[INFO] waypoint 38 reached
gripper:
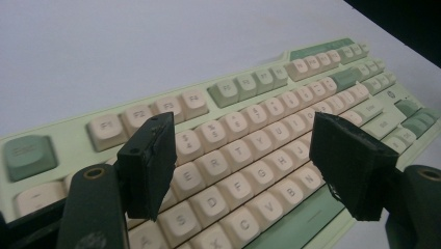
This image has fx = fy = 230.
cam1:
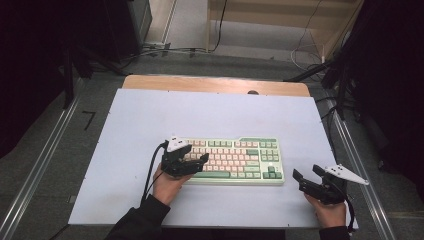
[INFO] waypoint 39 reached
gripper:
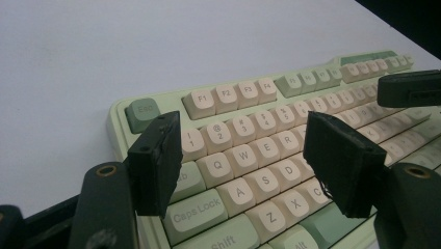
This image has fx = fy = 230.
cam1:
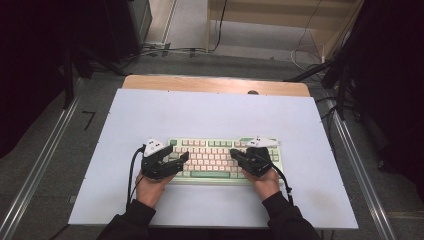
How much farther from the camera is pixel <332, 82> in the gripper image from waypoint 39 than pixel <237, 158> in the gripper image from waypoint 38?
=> 6.9 cm
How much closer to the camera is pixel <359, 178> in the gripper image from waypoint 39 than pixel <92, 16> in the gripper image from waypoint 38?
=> 16.7 cm
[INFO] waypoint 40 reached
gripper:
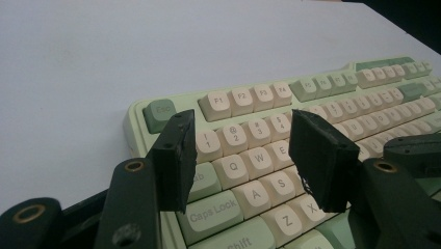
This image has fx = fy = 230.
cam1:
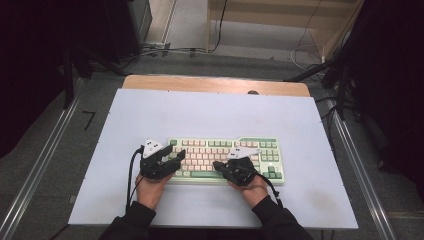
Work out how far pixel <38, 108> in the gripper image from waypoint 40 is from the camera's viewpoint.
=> about 16.0 cm
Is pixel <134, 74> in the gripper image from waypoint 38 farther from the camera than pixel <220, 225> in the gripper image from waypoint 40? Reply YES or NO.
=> YES
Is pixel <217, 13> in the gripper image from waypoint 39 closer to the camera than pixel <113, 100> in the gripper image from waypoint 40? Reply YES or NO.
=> NO
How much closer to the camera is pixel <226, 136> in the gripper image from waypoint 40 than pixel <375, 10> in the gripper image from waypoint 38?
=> 34.1 cm
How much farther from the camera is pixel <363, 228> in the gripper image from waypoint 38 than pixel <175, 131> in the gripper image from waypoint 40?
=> 9.0 cm
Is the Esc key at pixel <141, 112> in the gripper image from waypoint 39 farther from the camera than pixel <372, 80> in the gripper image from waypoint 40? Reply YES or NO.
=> NO
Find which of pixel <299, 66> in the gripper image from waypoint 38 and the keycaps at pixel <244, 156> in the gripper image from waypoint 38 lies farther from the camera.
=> pixel <299, 66> in the gripper image from waypoint 38
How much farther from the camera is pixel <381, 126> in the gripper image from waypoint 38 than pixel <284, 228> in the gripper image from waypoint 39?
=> 7.9 cm
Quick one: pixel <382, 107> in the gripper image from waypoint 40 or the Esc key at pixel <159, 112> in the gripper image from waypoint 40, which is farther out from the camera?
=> pixel <382, 107> in the gripper image from waypoint 40
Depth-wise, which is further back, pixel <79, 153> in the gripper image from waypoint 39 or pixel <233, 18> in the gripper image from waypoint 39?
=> pixel <233, 18> in the gripper image from waypoint 39
